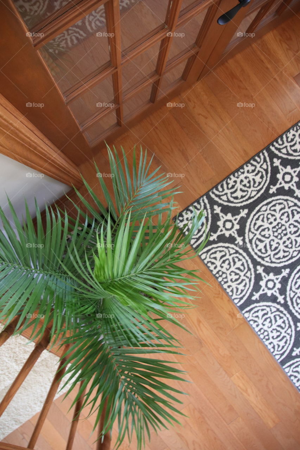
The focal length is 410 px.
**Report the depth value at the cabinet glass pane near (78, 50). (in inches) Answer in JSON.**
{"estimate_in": 59.0}

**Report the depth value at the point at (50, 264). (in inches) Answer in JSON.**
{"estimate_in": 60.3}

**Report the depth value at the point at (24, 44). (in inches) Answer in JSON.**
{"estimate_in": 50.1}

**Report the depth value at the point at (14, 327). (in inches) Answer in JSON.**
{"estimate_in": 58.9}

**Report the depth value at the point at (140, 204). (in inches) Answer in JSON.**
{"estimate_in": 67.7}

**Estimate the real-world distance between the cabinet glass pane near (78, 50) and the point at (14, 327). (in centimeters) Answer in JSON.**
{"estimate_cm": 103.7}

